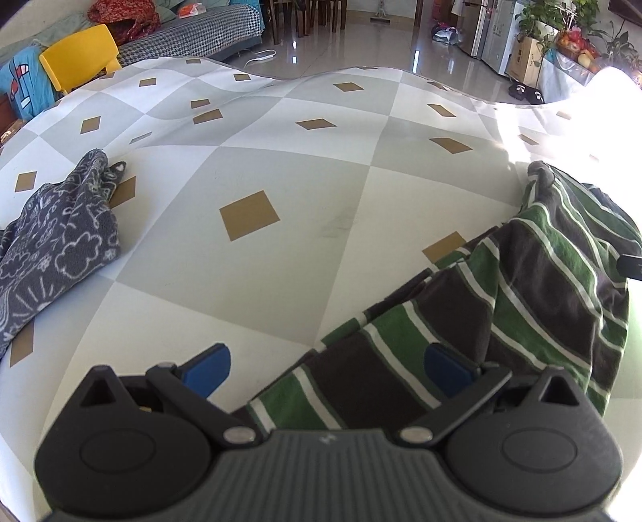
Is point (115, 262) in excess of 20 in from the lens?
no
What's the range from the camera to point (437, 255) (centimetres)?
21.8 cm
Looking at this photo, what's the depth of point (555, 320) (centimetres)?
17.3 cm
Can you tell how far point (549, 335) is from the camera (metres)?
0.170 m
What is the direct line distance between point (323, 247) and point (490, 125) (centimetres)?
47.5 cm
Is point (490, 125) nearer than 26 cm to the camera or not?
no
